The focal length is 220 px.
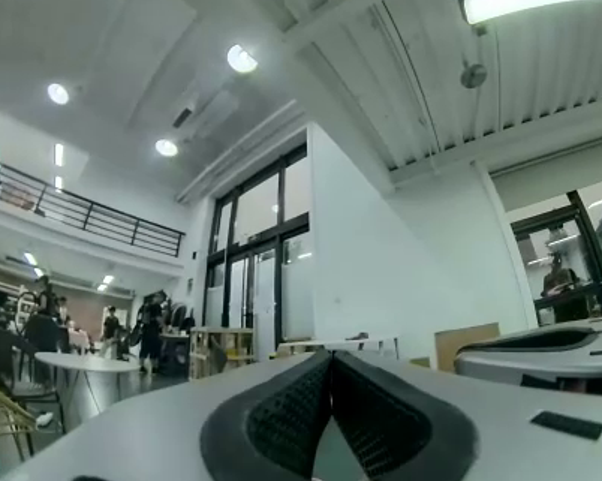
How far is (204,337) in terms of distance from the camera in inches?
84.82

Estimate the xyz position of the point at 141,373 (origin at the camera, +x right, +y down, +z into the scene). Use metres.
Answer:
(-2.714, 2.192, 3.115)

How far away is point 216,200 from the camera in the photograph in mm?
5600

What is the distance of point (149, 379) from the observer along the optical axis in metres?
2.87

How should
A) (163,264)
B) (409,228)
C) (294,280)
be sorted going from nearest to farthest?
(409,228) < (294,280) < (163,264)

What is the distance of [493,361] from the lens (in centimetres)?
9.3

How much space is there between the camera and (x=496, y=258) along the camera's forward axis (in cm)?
162.4

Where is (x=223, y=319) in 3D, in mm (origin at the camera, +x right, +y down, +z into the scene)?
(-1494, 1510, 4156)

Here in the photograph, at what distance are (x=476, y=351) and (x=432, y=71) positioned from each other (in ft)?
6.55

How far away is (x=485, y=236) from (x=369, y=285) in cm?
131.3

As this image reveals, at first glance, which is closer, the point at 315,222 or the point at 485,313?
the point at 485,313

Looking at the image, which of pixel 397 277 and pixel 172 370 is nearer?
pixel 397 277

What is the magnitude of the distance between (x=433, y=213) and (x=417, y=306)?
0.99 meters

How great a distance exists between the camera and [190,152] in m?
4.97

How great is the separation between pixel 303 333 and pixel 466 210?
2.59 meters

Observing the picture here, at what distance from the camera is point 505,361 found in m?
0.09

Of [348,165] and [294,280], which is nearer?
[348,165]

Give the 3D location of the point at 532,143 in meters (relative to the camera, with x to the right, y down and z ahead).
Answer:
(2.354, -1.033, 1.524)

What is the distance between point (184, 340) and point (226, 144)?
416.0cm

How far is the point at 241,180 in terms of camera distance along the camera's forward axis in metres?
5.03

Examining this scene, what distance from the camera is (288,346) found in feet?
7.72

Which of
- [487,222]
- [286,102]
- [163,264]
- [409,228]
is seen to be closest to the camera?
[487,222]

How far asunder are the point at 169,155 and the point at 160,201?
4.371 feet
